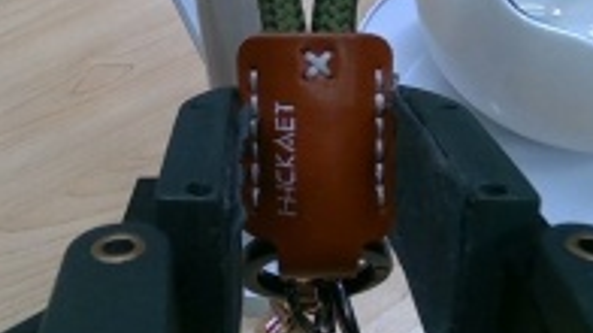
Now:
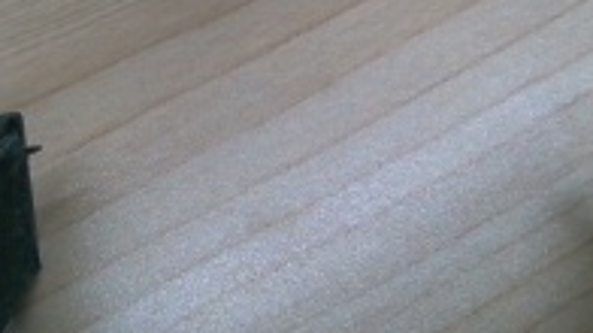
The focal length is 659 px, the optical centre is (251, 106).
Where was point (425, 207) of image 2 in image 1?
out of view
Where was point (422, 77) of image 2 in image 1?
out of view
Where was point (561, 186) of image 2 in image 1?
out of view
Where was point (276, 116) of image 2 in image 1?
out of view
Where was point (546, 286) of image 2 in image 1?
out of view
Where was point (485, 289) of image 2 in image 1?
out of view
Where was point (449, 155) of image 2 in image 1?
out of view
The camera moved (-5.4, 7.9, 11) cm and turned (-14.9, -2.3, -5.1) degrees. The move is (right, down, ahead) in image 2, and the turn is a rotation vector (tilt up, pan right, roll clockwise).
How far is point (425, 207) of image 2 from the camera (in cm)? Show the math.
In image 1: out of view, so can't triangulate
Estimated depth ≈ 10.2 cm
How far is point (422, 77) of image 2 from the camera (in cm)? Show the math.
In image 1: out of view, so can't triangulate
Estimated depth ≈ 11.2 cm
